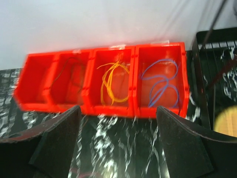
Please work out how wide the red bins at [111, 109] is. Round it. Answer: about 18 cm
